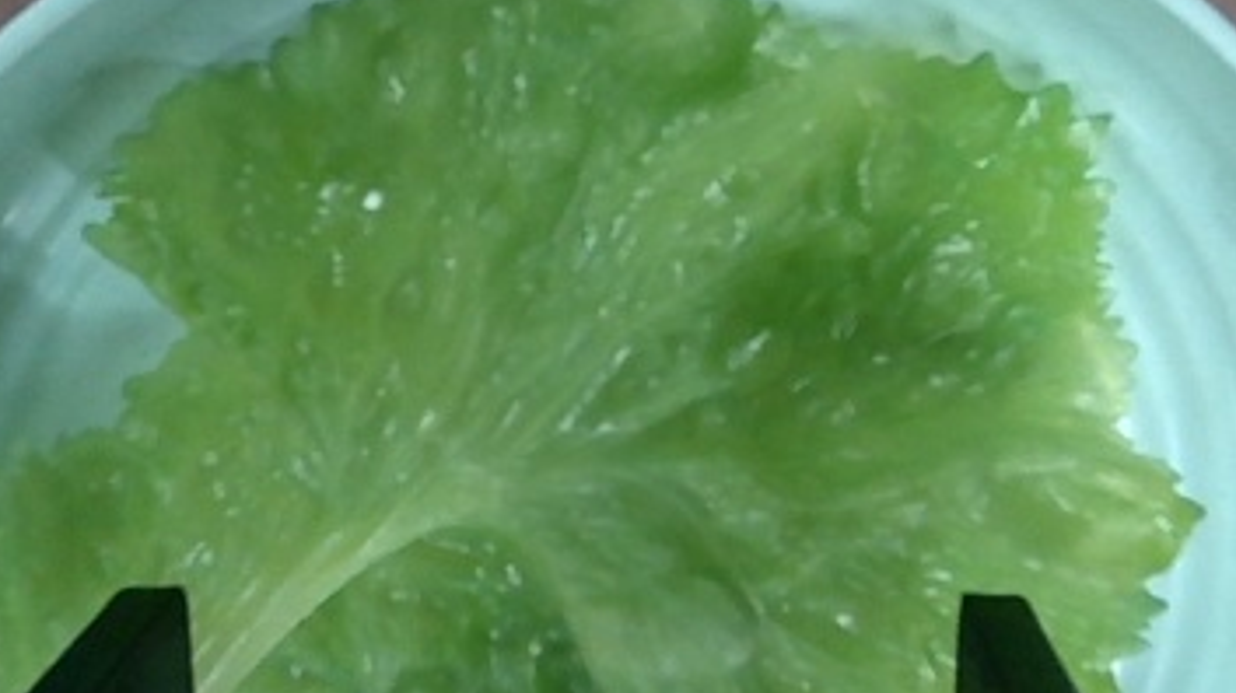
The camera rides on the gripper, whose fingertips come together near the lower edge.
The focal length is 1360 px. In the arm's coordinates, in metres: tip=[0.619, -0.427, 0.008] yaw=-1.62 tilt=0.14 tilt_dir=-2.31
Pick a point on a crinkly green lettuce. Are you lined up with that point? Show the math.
Crinkly green lettuce: at (653, 337)
Going straight down, the gripper lands at: (573, 674)
Error right in the image ~ 0.010 m
Error up in the image ~ 0.044 m
Image right, in the arm's axes = (cos(yaw), sin(yaw)) = (cos(-1.62), sin(-1.62)) = (-0.049, -0.999)
Image up, in the arm's axes = (-sin(yaw), cos(yaw)) = (0.999, -0.049)
Move = error right * image right + error up * image up = 0.010 * (-0.049, -0.999) + 0.044 * (0.999, -0.049) = (0.043, -0.012) m
Target = tip + move = (0.619, -0.427) + (0.043, -0.012) = (0.662, -0.439) m
Distance to move = sqrt(0.043**2 + (-0.012)**2) = 0.045 m
Lined up (within 0.02 m)? 0.045 >= 0.02, so no
